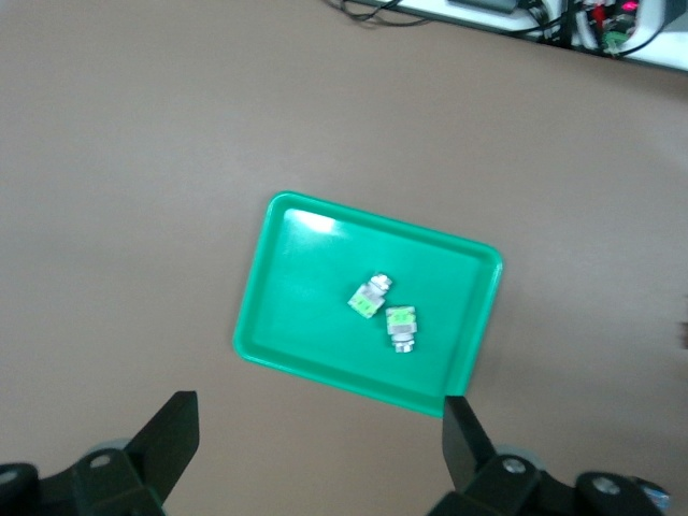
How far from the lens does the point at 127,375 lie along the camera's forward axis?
640 millimetres

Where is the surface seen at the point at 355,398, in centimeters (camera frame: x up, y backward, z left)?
(-20.2, -61.9, -1.2)

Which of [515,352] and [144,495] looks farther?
[515,352]

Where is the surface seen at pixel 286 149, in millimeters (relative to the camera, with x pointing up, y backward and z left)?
(164, -606, 89)

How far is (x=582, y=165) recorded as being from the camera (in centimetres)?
58.1

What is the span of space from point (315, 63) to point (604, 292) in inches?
20.77

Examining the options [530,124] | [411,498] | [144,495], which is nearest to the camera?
[144,495]

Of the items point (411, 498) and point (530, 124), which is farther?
point (411, 498)

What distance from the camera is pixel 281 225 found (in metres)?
0.611

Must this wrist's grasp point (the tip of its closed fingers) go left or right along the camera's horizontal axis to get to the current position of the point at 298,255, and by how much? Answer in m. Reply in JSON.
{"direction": "left", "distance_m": 0.062}

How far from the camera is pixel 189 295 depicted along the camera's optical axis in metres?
0.627

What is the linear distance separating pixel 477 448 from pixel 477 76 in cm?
58.2

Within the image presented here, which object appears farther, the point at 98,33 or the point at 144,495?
the point at 98,33

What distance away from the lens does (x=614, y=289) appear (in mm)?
588

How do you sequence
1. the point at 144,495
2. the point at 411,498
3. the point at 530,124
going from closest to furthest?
the point at 144,495 < the point at 530,124 < the point at 411,498

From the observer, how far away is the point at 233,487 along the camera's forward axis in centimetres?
63.9

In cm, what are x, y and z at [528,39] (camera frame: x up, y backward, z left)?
(31.2, -57.7, -25.3)

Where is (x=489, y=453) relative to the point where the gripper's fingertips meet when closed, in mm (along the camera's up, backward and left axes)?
(9, 49, -50)

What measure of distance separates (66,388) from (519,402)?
2.277 ft

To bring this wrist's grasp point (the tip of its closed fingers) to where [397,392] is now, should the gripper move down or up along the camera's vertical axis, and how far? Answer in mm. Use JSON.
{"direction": "down", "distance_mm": 127}

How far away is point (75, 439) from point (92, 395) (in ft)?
0.256

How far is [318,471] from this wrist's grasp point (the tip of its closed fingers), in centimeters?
53.1

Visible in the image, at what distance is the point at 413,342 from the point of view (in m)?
0.588

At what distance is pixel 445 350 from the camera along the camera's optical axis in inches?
23.88

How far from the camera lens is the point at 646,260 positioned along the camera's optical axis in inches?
22.96

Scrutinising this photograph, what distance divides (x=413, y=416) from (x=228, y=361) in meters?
0.289

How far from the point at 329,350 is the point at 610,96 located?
535 millimetres
